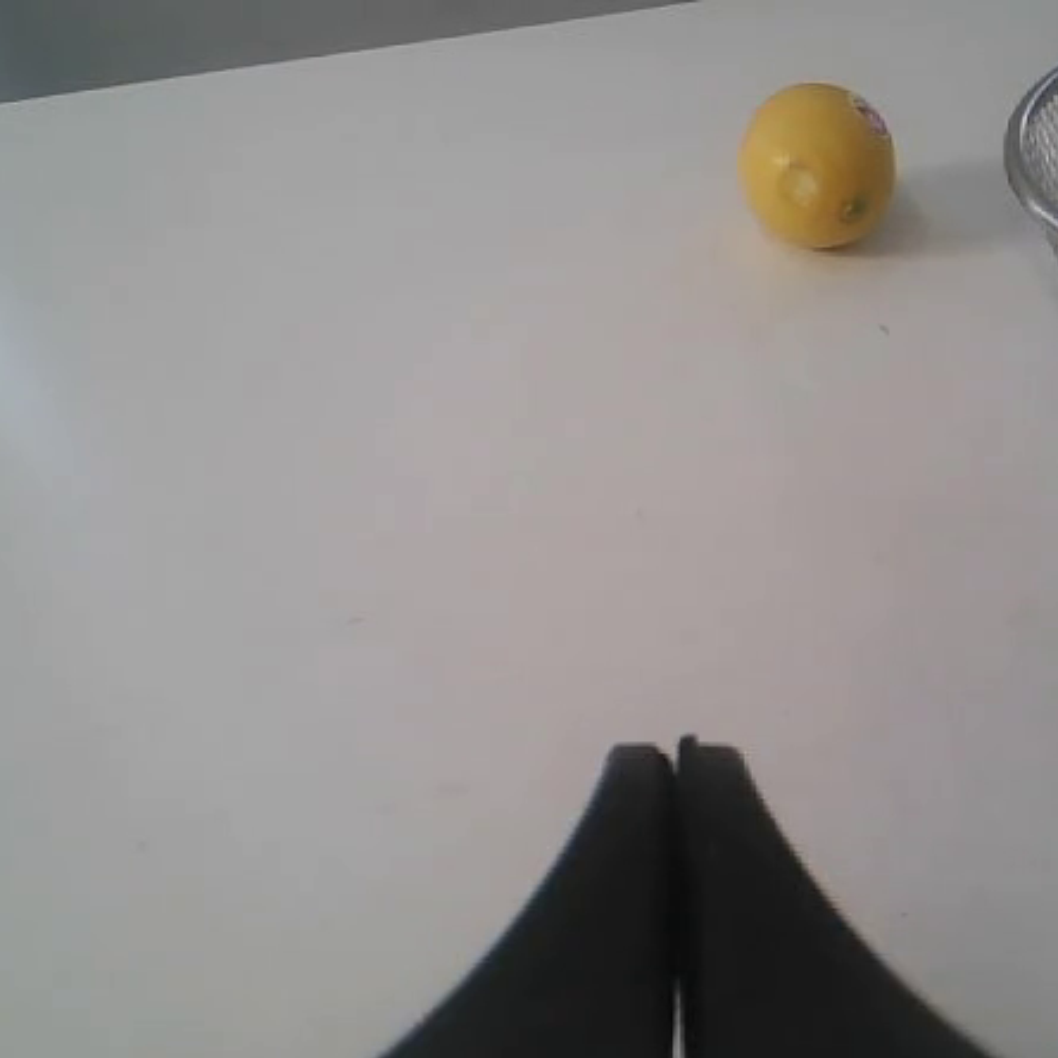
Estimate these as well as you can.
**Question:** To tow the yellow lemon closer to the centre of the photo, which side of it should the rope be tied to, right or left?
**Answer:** left

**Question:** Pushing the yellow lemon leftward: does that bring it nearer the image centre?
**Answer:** yes

